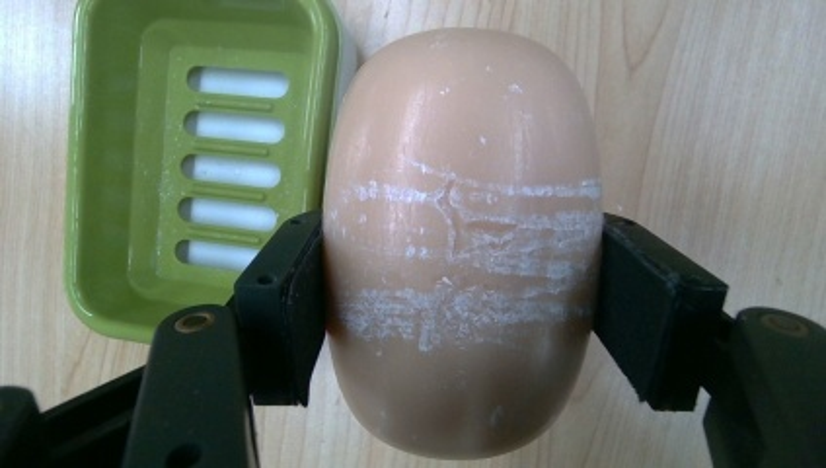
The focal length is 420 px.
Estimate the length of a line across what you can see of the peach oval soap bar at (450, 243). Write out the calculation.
Physical size: about 5.5 cm
Edges: (324, 243), (599, 243)
Size in the image = 599 - 324 = 275 px
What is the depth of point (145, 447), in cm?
4.6
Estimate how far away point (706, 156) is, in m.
0.15
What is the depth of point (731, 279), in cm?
15.5
